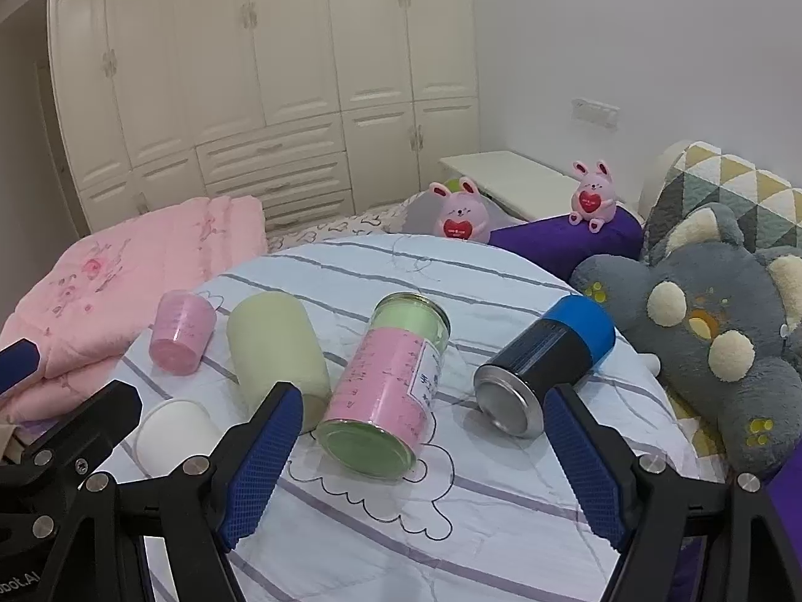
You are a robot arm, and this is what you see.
Prompt: Ignore everything else; how wide is the can near 374,420 in cm?
Response: 6.1 centimetres.

Prompt: In the actual world, the can near 374,420 is how far from the grey plush toy near 723,314 in cm?
Response: 66.7 centimetres.

Prompt: Which one is farther, camera-wise: the white cup near 177,431 or the grey plush toy near 723,314?
Response: The grey plush toy.

